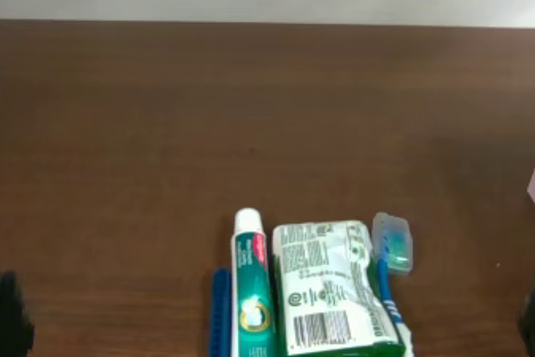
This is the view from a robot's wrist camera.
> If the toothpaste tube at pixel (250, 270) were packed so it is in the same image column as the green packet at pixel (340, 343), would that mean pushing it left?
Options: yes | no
no
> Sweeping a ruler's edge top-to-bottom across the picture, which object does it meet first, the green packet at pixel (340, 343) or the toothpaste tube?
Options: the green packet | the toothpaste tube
the toothpaste tube
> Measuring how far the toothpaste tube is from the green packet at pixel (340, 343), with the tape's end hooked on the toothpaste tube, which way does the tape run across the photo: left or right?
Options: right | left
right
